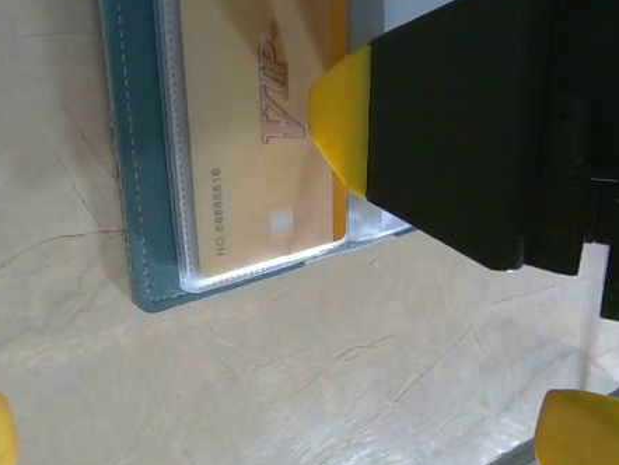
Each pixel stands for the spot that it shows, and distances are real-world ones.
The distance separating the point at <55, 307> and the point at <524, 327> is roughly 9 inches.
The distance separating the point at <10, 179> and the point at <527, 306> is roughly 10 inches.
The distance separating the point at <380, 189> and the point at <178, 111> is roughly 2 inches.
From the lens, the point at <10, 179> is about 5 inches away.
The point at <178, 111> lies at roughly 5 inches from the camera.
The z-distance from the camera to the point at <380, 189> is 5 inches.
